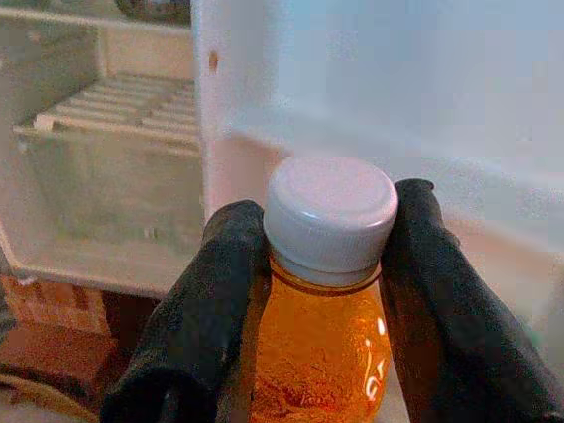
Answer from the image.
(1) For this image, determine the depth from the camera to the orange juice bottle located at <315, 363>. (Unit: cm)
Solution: 10 centimetres.
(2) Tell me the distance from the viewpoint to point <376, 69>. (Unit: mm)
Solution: 273 millimetres.
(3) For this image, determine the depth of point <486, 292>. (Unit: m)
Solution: 0.06 metres.
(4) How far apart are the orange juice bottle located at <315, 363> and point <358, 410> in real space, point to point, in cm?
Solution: 2 centimetres.
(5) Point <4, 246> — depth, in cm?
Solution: 67 centimetres.
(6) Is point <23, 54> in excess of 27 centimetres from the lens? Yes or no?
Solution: Yes.
